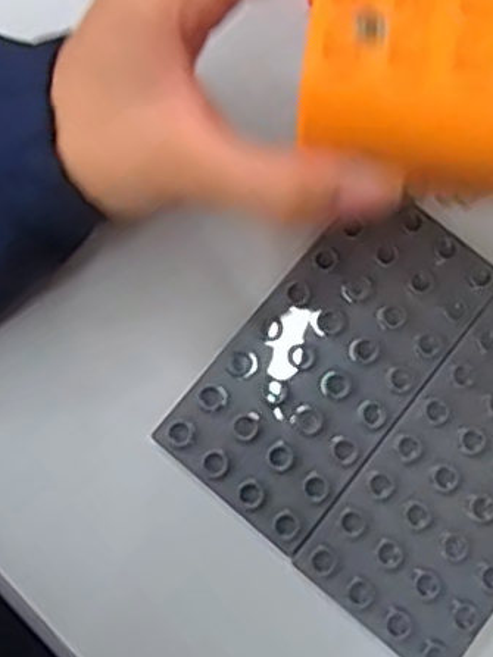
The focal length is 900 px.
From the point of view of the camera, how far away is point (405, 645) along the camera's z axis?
31.1 cm

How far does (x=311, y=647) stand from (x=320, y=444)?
0.236 ft

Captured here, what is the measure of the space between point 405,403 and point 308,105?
137mm

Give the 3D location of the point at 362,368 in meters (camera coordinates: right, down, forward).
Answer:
(0.042, 0.013, 0.325)

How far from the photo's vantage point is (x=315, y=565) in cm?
31.6

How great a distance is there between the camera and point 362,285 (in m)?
0.327

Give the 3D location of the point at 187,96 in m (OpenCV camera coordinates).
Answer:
(-0.016, -0.064, 0.240)

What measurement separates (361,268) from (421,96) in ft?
0.382

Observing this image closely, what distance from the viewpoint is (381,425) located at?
0.322m

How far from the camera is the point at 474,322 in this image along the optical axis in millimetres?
324

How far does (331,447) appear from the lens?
0.321 meters

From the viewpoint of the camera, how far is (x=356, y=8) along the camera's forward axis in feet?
0.704

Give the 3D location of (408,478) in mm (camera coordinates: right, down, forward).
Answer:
(56, 51, 317)

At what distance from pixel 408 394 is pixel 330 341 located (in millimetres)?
33

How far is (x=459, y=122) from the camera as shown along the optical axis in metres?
0.218

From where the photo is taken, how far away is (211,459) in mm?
319
